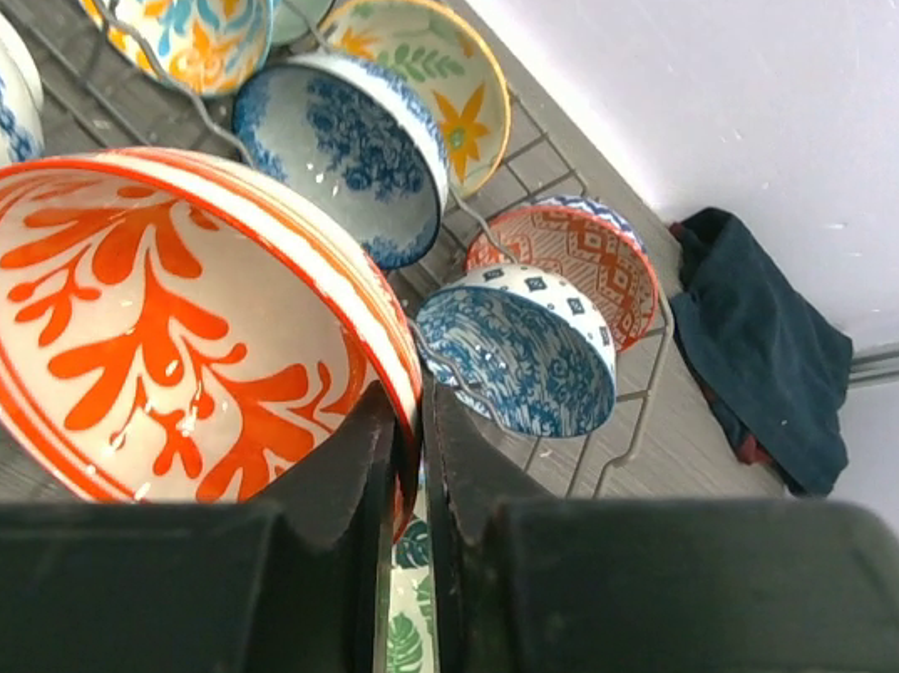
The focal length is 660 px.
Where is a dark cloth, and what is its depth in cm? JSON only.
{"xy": [770, 360], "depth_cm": 60.4}
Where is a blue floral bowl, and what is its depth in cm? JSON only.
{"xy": [328, 124], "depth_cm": 35.4}
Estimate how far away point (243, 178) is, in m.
0.122
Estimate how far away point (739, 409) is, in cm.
60.1
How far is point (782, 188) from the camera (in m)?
0.614
